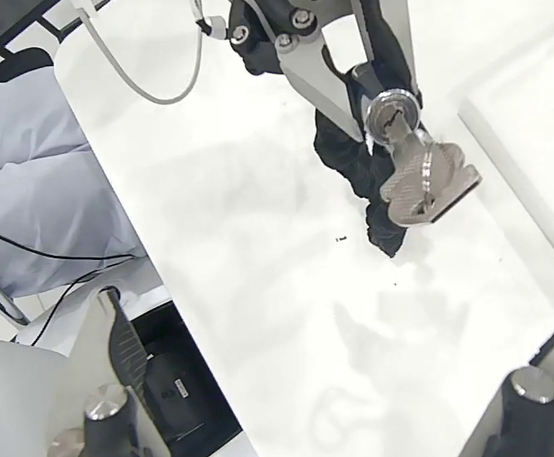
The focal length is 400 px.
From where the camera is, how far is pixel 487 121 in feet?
1.274

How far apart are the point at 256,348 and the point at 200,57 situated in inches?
14.96

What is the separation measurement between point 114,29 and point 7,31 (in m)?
0.576

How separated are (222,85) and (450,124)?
28.8 cm

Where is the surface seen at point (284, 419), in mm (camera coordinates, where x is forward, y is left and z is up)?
(425, -4, -213)

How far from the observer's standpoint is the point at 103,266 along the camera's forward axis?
76.6cm

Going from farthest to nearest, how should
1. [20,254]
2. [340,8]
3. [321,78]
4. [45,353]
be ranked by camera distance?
1. [20,254]
2. [45,353]
3. [340,8]
4. [321,78]

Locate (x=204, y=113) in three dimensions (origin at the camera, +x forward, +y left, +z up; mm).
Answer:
(535, 93, 144)

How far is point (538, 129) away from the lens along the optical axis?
0.376m

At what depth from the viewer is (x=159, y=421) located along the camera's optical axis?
81.0cm

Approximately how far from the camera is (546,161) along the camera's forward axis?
1.203 ft

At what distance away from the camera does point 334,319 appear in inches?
17.02

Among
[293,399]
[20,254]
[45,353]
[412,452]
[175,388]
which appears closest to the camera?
[412,452]

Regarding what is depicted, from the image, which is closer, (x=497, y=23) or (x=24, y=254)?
(x=497, y=23)

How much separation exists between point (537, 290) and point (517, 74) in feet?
0.743

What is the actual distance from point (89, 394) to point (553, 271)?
17.04 inches

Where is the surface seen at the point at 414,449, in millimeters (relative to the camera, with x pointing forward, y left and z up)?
(377, -140, -232)

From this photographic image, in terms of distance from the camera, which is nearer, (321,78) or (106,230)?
(321,78)

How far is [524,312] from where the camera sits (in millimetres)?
373

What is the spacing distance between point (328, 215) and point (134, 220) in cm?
24.9

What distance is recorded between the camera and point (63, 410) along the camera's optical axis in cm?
8.8

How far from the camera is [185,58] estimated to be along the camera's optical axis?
0.560 metres

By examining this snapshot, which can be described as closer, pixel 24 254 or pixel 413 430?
pixel 413 430
